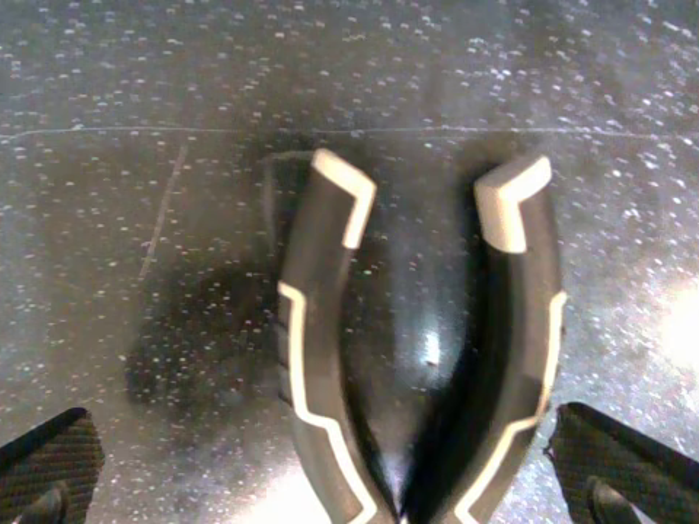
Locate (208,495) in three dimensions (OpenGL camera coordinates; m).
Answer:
(-0.034, -0.056, -0.111)

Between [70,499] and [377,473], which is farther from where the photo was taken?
[377,473]

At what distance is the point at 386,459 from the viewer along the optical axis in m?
0.113

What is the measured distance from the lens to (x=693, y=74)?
103 mm

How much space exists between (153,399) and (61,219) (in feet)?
0.146

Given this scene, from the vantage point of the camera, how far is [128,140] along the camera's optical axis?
3.68 inches

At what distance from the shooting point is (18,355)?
9.9 cm

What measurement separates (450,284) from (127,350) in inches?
2.89

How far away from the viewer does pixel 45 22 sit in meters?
0.087

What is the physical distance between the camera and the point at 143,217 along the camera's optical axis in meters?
0.096

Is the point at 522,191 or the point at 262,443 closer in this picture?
the point at 522,191

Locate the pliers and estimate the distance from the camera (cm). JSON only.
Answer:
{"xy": [312, 350], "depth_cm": 8.9}

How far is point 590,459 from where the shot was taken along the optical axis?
81mm

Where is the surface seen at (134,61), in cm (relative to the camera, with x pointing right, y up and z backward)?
(-4.3, 4.0, -9.1)

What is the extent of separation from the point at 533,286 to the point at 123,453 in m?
0.098

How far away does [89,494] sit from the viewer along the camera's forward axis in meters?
0.095

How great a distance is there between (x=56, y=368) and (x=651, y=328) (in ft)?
0.449
